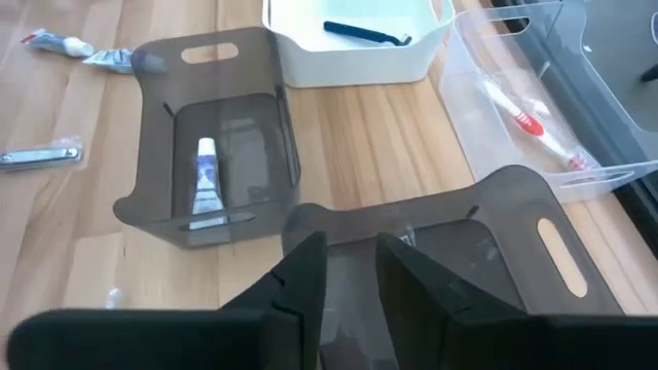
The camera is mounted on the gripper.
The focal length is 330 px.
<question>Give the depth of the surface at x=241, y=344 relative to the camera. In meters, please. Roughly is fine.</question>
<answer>I'd estimate 0.03 meters.</answer>
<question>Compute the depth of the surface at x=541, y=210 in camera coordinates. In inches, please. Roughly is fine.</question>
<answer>Roughly 10 inches.</answer>
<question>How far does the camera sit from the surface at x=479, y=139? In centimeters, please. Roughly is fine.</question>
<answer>I'd say 33 centimeters.</answer>
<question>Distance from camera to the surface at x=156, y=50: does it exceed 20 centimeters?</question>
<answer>yes</answer>
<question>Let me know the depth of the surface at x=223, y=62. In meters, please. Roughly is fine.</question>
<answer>It's roughly 0.35 meters from the lens.</answer>
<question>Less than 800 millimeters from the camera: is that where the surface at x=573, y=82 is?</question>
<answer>yes</answer>
